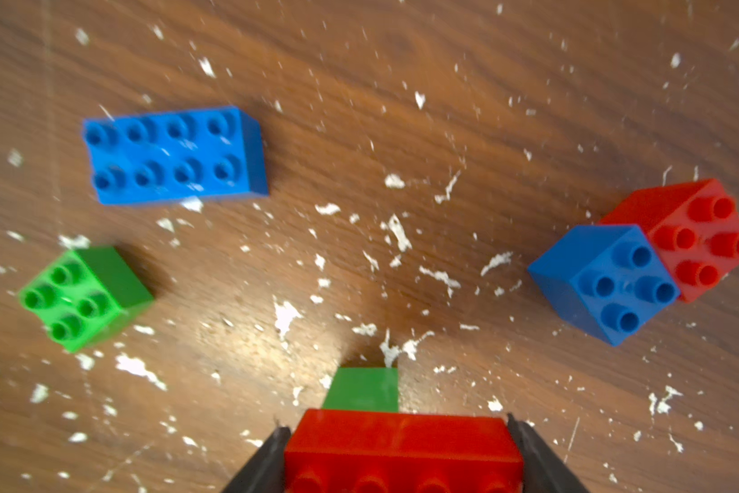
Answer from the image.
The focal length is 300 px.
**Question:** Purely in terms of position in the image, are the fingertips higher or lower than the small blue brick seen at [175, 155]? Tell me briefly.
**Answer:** In the image, the fingertips appear lower than the small blue brick seen at [175, 155].

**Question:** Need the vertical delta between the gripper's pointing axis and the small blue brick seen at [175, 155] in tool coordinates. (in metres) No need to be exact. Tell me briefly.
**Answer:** 0.07 m up relative to the gripper axis.

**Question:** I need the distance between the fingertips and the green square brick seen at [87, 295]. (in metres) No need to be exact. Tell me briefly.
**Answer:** Looks like 0.14 m.

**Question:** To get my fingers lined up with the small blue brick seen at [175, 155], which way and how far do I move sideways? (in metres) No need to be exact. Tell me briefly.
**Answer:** Maybe 0.09 m to the left.

